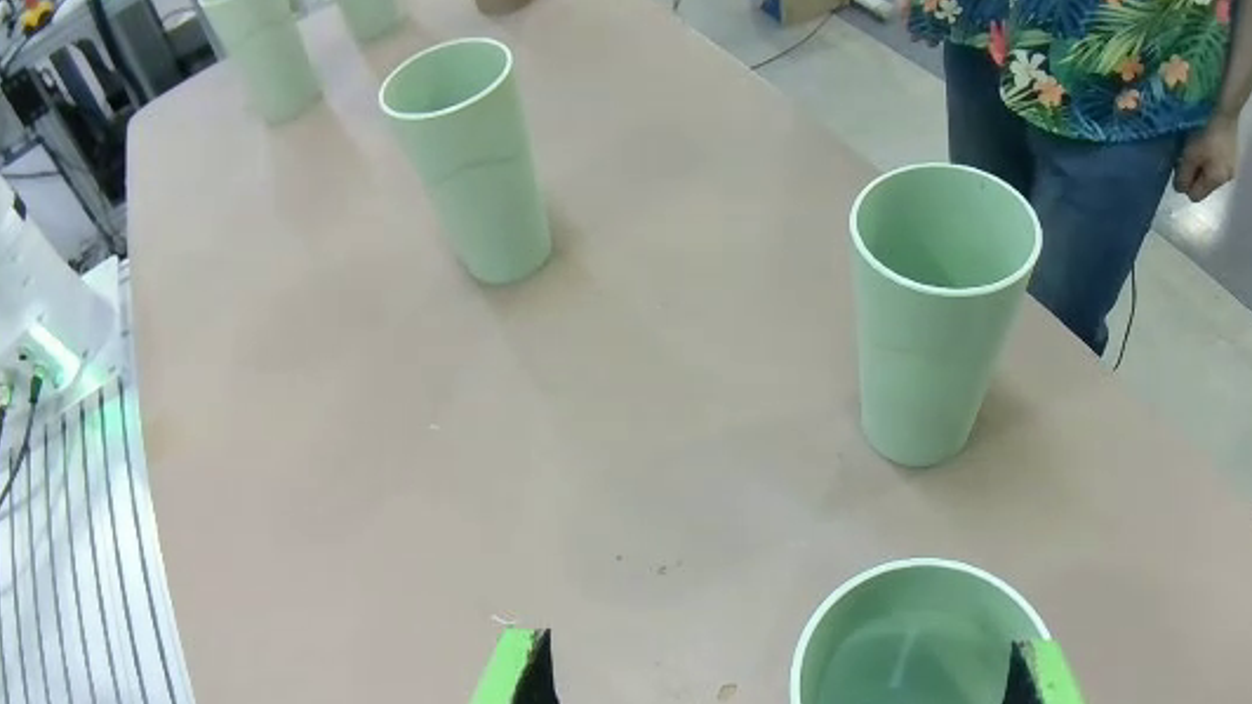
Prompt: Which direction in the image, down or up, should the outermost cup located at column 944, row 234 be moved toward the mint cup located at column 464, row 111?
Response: up

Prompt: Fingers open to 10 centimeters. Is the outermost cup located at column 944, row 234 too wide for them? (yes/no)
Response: no

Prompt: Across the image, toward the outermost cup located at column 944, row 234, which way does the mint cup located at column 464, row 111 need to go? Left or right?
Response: right

